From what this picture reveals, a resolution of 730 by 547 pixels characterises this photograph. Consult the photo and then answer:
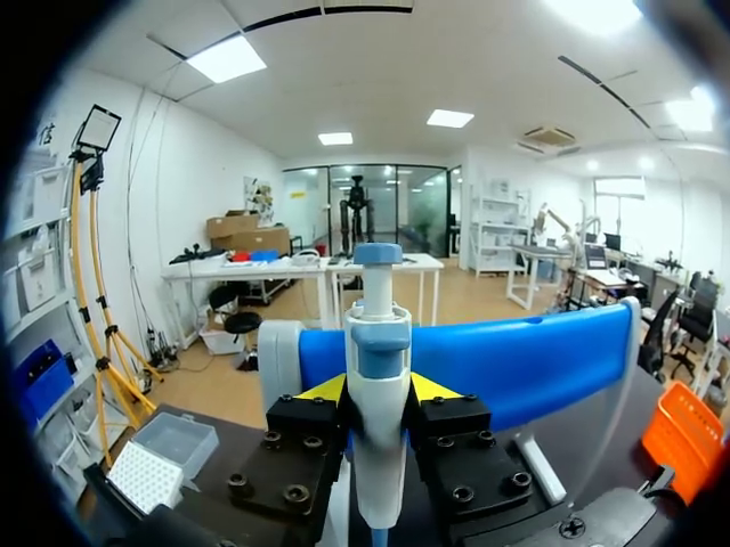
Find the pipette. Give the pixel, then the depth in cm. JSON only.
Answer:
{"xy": [378, 329], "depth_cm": 8.0}

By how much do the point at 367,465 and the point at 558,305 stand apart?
9.983 feet

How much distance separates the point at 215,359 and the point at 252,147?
12.004 feet

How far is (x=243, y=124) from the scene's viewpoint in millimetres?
2596

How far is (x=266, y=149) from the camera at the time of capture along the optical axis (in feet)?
12.99

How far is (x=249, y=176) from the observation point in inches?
136.78

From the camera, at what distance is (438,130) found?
3.44 meters

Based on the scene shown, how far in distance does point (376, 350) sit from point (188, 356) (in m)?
2.42

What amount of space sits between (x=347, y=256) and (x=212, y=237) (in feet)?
6.18

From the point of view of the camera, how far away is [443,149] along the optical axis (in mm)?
4584

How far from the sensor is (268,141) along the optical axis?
3.59m

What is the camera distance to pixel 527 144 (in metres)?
3.18

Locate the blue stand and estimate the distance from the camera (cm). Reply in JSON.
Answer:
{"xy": [512, 358], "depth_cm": 11.4}

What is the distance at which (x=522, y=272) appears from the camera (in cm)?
431.1

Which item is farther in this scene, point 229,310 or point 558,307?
point 558,307

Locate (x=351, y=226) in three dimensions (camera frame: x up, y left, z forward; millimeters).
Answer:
(757, 327, 3012)

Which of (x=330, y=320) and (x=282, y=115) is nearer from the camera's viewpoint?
(x=330, y=320)

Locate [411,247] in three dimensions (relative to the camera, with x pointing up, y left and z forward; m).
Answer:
(0.917, -0.813, 5.797)

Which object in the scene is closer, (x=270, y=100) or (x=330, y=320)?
(x=330, y=320)
